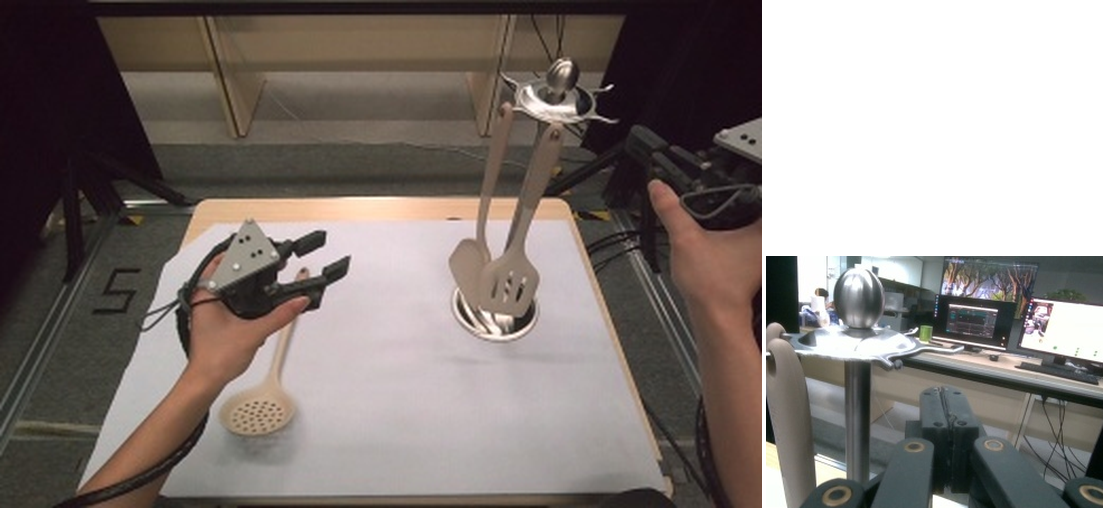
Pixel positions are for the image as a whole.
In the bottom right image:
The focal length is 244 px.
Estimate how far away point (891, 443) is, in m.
1.87
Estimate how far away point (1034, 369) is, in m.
1.51
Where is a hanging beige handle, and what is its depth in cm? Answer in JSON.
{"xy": [789, 418], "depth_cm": 12.6}
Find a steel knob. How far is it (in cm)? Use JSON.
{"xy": [859, 298], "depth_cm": 14.2}
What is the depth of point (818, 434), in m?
1.86
